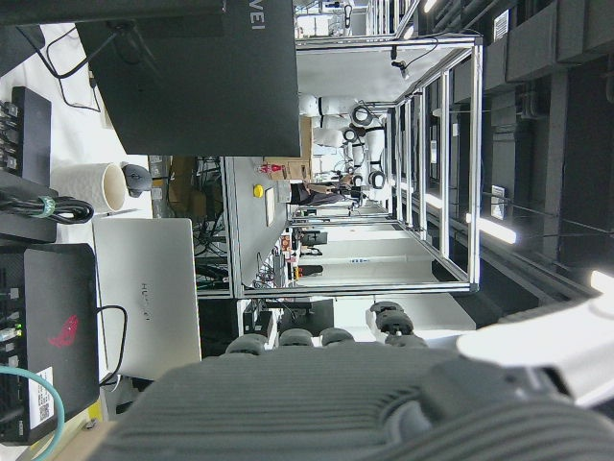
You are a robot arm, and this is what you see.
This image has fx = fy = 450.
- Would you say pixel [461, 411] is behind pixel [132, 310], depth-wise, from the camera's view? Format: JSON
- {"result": false}
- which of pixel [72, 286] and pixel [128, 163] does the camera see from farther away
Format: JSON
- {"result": "pixel [128, 163]"}
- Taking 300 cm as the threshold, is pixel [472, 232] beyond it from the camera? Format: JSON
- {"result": false}
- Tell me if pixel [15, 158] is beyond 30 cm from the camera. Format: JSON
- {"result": true}
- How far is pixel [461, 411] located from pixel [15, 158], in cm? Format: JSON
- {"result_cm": 73.9}
